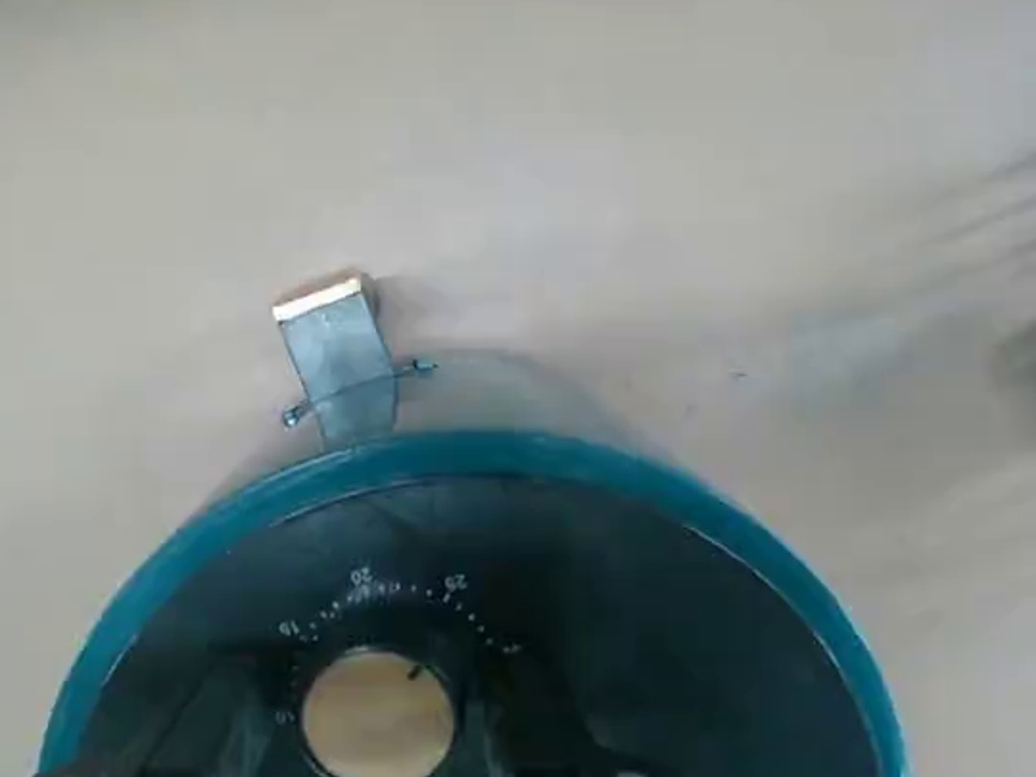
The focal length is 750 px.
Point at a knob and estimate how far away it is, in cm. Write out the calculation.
Pixel: (376, 712)
Edges: (310, 687), (445, 754)
Size in pixels = sqrt((445 - 310)^2 + (754 - 687)^2) = 151 px
Real size ≈ 3.0 cm
Distance = focal length * real size / size in pixels = 750 * 3.0 / 151 = 14.9 cm
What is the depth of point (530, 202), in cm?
40.0
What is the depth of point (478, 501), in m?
0.159
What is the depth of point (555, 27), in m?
0.386
